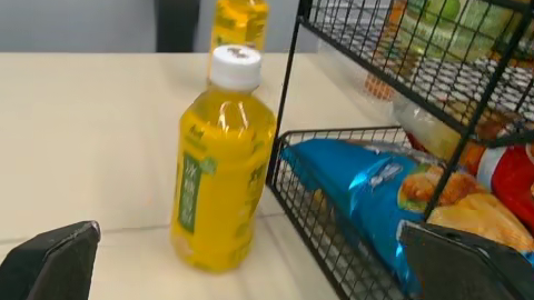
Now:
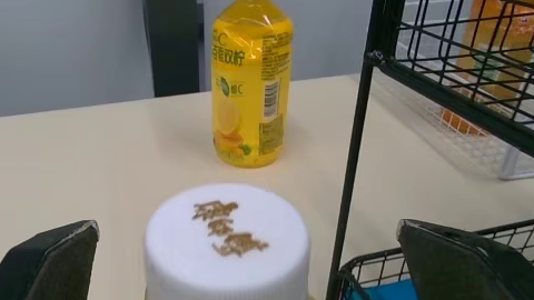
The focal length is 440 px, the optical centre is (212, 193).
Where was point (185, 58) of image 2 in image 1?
[183, 28]
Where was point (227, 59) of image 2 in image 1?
[224, 24]
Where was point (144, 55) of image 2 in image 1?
[151, 21]
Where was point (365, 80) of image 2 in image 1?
[295, 32]
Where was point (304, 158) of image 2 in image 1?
[267, 100]
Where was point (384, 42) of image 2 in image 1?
[306, 13]
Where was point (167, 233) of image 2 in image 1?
[223, 49]
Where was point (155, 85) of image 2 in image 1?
[157, 46]
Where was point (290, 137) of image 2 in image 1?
[259, 87]
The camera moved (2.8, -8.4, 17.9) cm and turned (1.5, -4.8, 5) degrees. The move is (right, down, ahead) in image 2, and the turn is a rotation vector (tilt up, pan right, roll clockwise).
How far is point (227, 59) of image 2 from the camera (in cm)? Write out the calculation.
In image 1: (224, 24)
Lens distortion: small
Corrected for the turn = (224, 24) rotated by (-1.5, 4.8, -5) degrees = (246, 34)
Shift in y = 34 - 59 = -25 px
Pixels from centre = 34 - 193 = -159 px
Depth = (focal length * move down - pixels from centre * move ahead) / shift = (440 * (-8.4) - (-159) * 17.9) / (-25) = (-3696 - (-2846.1)) / (-25) = -849.9 / (-25) = 34.0 cm
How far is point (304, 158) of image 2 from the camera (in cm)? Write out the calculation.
In image 1: (267, 100)
Lens distortion: small
Corrected for the turn = (267, 100) rotated by (-1.5, 4.8, -5) degrees = (297, 105)
Shift in y = 105 - 158 = -53 px
Pixels from centre = 105 - 193 = -88 px
Depth = (focal length * move down - pixels from centre * move ahead) / shift = (440 * (-8.4) - (-88) * 17.9) / (-53) = (-3696 - (-1575.2)) / (-53) = -2120.8 / (-53) = 40.0 cm
